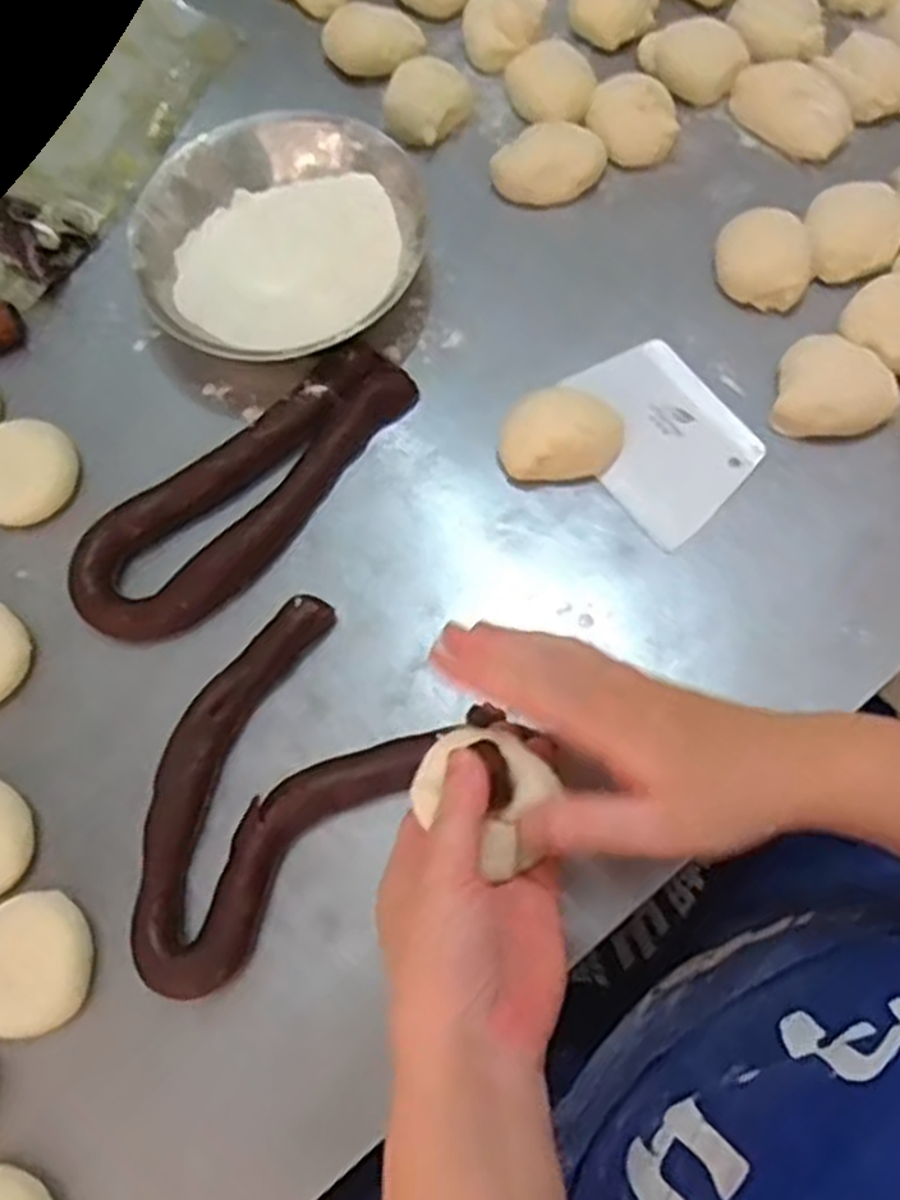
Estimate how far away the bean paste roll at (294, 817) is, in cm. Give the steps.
Endpoints: (426, 732), (181, 1001)
Actual span ≈ 20.0 cm
Span in the image = sqrt((426 - 181)^2 + (1001 - 732)^2) = 364 px
Focal length ≈ 950 px
Distance = focal length * actual span / span in the image = 950 * 20.0 / 364 = 52.2 cm
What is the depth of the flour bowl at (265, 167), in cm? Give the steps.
Endpoints: (127, 236), (424, 236)
Actual span ≈ 19.7 cm
Span in the image = 424 - 127 = 297 px
Distance = focal length * actual span / span in the image = 950 * 19.7 / 297 = 63.0 cm
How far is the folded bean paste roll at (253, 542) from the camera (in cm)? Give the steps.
Endpoints: (78, 614), (413, 380)
Actual span ≈ 25.0 cm
Span in the image = sqrt((413 - 78)^2 + (614 - 380)^2) = 409 px
Distance = focal length * actual span / span in the image = 950 * 25.0 / 409 = 58.1 cm
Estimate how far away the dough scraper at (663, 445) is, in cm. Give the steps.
Endpoints: (572, 375), (711, 518)
Actual span ≈ 12.3 cm
Span in the image = sqrt((711 - 572)^2 + (518 - 375)^2) = 199 px
Distance = focal length * actual span / span in the image = 950 * 12.3 / 199 = 58.7 cm
